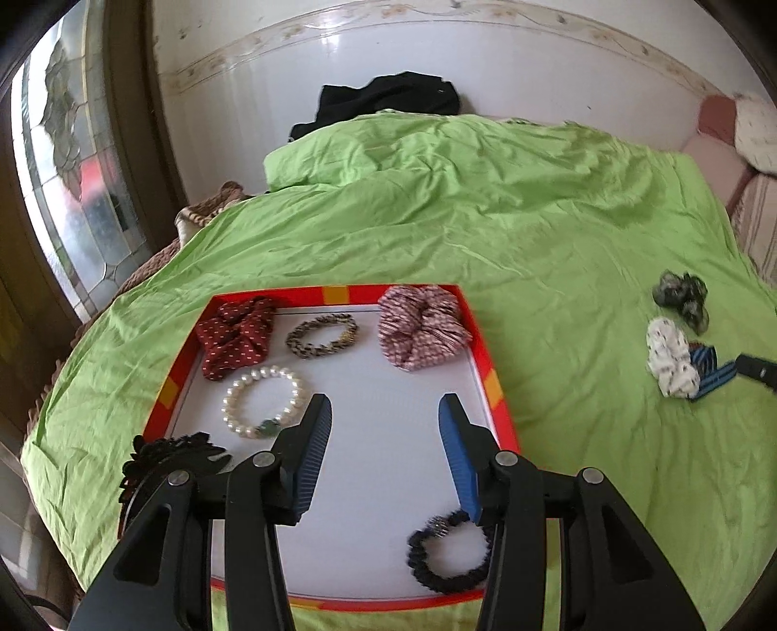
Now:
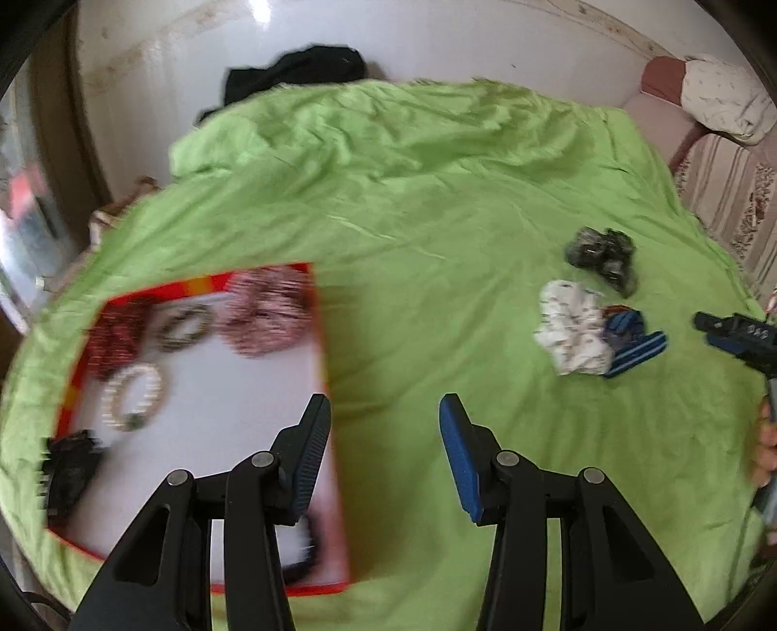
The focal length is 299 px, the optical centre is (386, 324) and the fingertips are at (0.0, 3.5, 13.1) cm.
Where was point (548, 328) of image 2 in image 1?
[657, 357]
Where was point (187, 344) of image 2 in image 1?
[330, 352]
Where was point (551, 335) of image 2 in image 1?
[658, 363]
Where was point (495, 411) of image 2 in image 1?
[618, 427]
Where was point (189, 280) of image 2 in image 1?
[324, 287]
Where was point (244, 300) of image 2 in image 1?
[403, 314]
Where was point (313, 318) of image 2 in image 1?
[474, 337]
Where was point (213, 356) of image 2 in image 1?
[366, 367]
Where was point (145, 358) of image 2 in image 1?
[274, 361]
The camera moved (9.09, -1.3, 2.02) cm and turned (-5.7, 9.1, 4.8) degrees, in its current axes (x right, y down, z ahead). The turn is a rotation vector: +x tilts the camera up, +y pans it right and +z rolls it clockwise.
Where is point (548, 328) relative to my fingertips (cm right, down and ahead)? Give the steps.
Match in image 1: (657, 357)
Lens distortion: too large to triangulate
Depth ≈ 20.5 cm
Right of the camera ≈ 12.4 cm
Down from the camera ≈ 0.3 cm
Offset = (right, down, depth) - fingertips = (12.4, 0.3, 20.5) - (0.0, 3.5, 13.1) = (12.4, -3.2, 7.4) cm
If I closed now, would that point be between the fingertips? no
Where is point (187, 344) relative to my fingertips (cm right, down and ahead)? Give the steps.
Match in image 1: (330, 352)
Lens distortion: too large to triangulate
Depth ≈ 22.5 cm
Right of the camera ≈ -17.9 cm
Down from the camera ≈ 1.8 cm
Offset = (right, down, depth) - fingertips = (-17.9, 1.8, 22.5) - (0.0, 3.5, 13.1) = (-17.9, -1.7, 9.4) cm
If I closed now, would that point be between the fingertips? no
